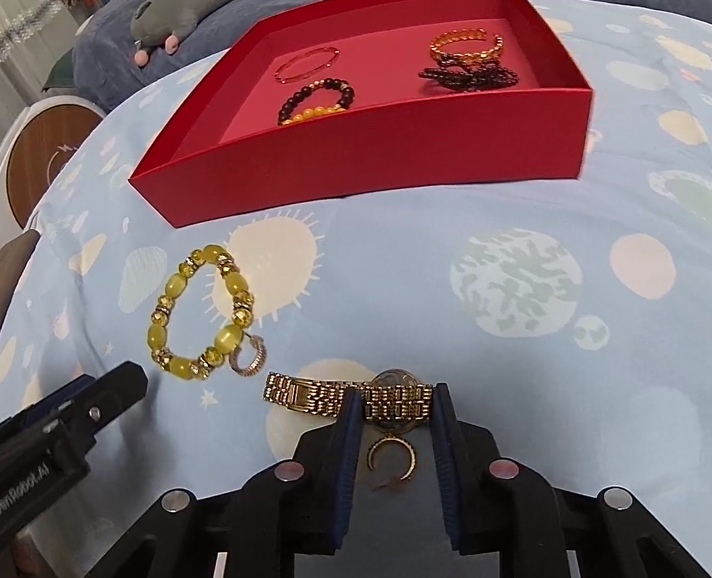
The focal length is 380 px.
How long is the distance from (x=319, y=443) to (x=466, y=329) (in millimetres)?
70

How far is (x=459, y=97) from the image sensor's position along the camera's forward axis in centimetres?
12.8

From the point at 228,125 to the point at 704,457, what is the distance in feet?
1.166

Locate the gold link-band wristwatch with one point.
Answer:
[335, 395]

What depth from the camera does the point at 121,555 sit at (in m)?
0.048

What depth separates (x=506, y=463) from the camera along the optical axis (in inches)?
2.82

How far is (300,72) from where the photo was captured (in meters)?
0.297

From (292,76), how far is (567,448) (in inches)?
13.26

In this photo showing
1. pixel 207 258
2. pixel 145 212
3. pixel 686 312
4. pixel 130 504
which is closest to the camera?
pixel 686 312

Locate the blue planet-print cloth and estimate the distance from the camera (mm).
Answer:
(640, 354), 104 mm

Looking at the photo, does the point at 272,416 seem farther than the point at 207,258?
No

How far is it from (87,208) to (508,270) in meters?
0.396

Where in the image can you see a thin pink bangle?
(308, 63)

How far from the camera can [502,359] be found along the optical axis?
0.122m

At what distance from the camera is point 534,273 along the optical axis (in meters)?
0.134

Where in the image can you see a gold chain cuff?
(466,44)

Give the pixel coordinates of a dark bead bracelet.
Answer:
(317, 98)

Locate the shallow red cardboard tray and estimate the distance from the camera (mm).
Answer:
(372, 165), 167 mm

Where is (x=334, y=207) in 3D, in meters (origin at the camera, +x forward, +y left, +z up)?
(0.186, 0.011, 0.041)

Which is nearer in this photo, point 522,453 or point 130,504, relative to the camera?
point 522,453

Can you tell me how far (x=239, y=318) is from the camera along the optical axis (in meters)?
0.165

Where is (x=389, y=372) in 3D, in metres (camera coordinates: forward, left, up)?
(0.133, -0.012, -0.030)

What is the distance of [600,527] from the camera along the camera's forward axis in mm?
51
